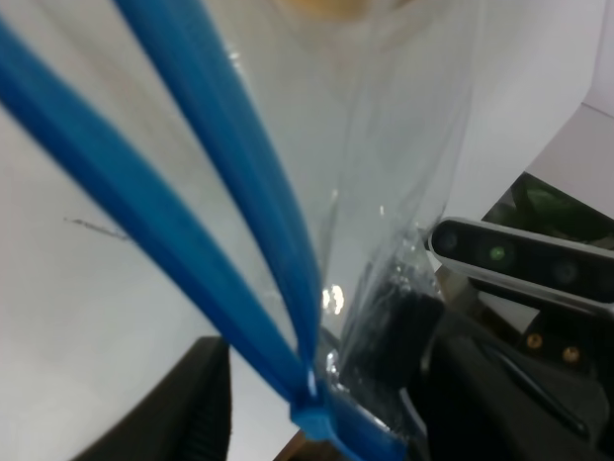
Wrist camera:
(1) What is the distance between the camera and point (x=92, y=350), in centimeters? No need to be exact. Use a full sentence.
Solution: Point (x=92, y=350) is at a depth of 29 centimeters.
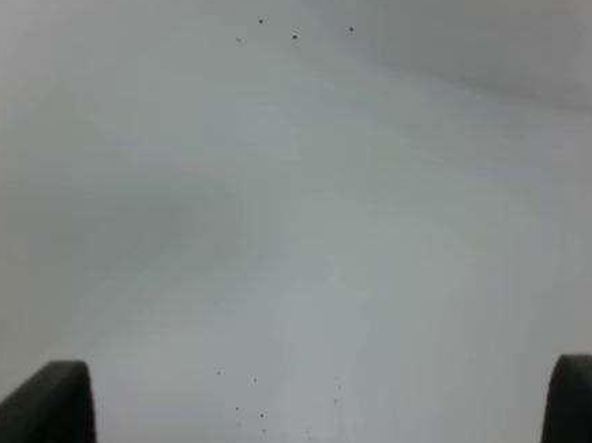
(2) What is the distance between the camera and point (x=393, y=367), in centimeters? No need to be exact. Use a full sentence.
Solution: Point (x=393, y=367) is at a depth of 38 centimeters.
